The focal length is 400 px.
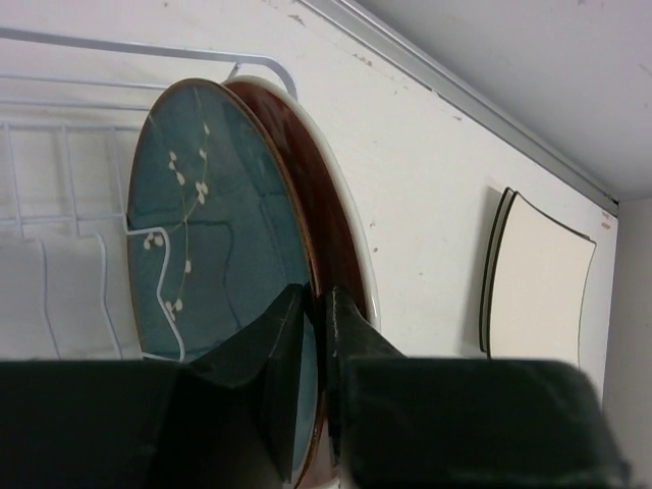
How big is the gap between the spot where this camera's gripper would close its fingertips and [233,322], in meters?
0.06

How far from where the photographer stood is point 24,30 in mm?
266

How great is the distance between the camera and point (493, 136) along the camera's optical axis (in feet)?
1.72

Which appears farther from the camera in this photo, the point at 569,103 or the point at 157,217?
the point at 569,103

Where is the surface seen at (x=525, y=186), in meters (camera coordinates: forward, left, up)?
(0.557, -0.276, 0.088)

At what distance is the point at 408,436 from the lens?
3.0 centimetres

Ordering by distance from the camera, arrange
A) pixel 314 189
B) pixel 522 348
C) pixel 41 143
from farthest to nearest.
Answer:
pixel 522 348 → pixel 41 143 → pixel 314 189

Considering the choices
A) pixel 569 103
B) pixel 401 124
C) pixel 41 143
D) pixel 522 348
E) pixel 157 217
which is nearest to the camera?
pixel 157 217

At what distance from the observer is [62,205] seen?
273 millimetres

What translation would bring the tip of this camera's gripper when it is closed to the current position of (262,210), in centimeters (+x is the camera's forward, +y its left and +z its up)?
(1.1, 2.1, 3.2)

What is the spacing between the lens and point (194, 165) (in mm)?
202

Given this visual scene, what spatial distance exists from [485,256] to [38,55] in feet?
1.58

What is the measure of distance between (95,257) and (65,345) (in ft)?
0.21

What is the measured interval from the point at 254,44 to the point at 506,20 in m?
0.28

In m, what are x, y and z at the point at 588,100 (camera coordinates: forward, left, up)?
(0.526, -0.347, 0.200)

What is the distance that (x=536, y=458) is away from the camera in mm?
29

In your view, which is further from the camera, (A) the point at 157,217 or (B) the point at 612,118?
(B) the point at 612,118

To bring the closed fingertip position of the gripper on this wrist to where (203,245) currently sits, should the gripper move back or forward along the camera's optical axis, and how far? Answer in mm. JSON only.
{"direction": "forward", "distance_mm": 57}

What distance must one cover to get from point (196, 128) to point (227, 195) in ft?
0.13

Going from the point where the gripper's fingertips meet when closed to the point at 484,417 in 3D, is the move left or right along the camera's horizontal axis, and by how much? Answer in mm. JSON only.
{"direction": "right", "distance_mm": 18}

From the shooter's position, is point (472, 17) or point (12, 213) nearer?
point (12, 213)

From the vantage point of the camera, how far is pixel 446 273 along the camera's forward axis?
0.47 meters

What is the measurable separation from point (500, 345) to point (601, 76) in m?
0.35

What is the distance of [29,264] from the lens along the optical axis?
0.858 ft

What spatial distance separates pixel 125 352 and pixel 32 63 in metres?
0.21

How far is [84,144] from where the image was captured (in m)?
0.28

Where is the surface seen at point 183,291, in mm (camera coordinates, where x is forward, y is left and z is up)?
(228, 83, -24)
